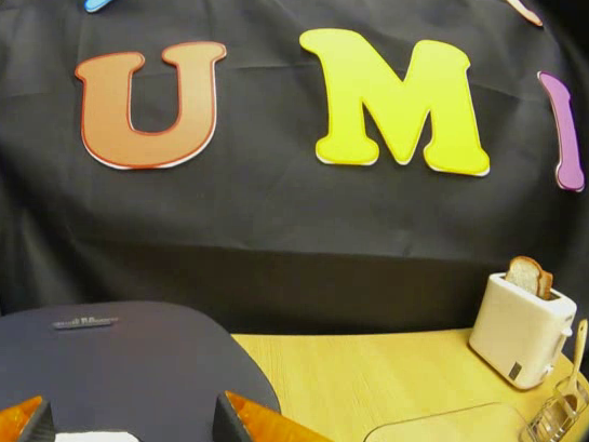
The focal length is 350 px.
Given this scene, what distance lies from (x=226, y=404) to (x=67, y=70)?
75.6cm

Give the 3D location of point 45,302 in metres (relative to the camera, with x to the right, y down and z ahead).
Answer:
(-0.519, 0.195, 0.565)

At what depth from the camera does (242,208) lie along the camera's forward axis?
1.858ft

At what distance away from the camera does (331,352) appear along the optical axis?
551mm

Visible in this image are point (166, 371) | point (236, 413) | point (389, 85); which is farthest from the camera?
point (389, 85)

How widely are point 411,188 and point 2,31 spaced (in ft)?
3.204

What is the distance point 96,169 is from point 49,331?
457mm

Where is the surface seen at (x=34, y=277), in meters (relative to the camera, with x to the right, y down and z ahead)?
(-0.544, 0.130, 0.560)

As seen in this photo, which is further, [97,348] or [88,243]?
[88,243]

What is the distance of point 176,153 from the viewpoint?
0.561 meters

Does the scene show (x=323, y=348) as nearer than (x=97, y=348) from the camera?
No

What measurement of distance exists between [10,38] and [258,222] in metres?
0.769

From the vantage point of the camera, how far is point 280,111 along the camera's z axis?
0.569 m

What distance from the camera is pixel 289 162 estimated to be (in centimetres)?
57.0

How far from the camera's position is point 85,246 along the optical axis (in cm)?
54.6

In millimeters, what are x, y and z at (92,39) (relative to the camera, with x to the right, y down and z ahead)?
(-369, -471, 555)

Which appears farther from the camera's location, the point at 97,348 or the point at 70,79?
the point at 70,79

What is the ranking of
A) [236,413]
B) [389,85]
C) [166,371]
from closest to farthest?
1. [236,413]
2. [166,371]
3. [389,85]

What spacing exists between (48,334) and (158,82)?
1.837 feet

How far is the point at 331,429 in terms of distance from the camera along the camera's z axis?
1.122 feet

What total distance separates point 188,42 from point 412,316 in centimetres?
71.9

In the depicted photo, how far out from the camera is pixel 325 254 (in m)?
0.577

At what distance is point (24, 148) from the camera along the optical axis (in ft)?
1.699
